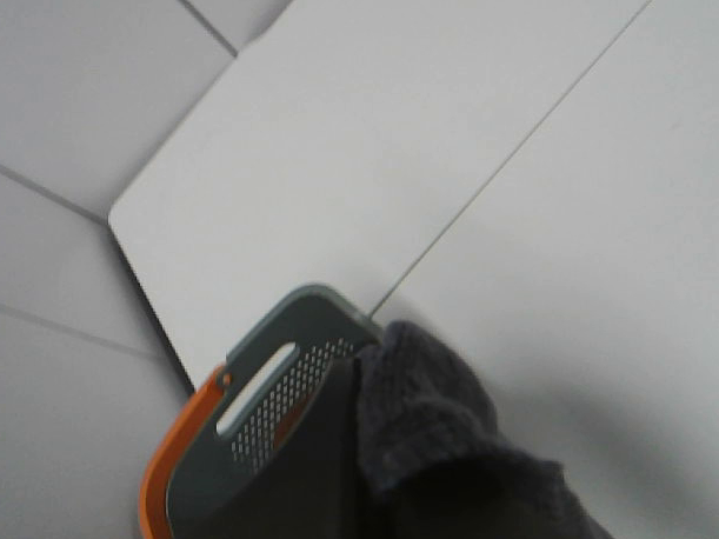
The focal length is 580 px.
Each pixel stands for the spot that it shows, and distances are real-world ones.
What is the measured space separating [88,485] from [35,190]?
47.9 centimetres

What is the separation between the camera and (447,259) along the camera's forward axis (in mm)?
637

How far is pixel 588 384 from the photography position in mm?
537

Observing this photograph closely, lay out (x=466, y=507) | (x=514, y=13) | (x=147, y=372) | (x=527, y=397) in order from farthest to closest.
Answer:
(x=147, y=372), (x=514, y=13), (x=527, y=397), (x=466, y=507)

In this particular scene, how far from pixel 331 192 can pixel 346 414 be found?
0.657 m

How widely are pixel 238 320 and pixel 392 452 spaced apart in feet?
2.245

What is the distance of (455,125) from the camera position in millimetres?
669

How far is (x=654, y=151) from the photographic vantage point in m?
0.559

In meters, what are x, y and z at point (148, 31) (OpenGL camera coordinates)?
(-0.297, 0.337, -0.815)

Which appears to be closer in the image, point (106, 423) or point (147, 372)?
point (106, 423)

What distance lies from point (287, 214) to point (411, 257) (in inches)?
7.98

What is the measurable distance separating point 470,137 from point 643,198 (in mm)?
194

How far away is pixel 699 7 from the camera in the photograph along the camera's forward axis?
1.917 feet

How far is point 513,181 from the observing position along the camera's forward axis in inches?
24.63

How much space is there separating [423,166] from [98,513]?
497mm

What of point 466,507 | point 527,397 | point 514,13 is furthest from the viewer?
point 514,13

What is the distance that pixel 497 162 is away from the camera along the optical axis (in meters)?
0.627

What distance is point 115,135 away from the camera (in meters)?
0.885

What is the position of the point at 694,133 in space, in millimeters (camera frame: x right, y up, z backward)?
(316, 128, -546)

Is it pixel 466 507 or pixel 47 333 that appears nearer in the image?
pixel 466 507

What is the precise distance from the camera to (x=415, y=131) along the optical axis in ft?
2.282

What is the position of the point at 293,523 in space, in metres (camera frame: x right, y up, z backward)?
(-0.007, -0.028, -0.065)

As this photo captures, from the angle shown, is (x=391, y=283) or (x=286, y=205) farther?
(x=286, y=205)
